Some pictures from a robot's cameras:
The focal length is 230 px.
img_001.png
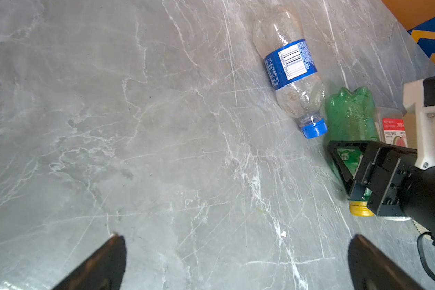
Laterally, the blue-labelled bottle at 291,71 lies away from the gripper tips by 6.6 centimeters right.
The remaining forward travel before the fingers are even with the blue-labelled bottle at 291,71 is 20.4 centimeters.
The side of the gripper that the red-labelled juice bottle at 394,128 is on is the right.
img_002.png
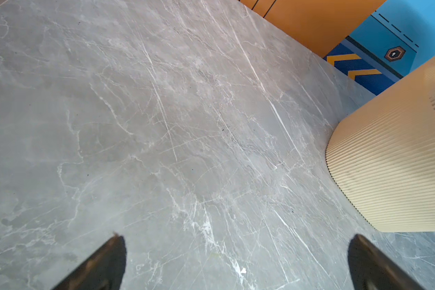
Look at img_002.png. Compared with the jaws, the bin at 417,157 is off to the right.
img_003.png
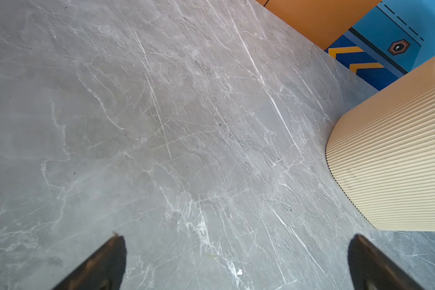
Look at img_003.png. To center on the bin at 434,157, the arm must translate right.
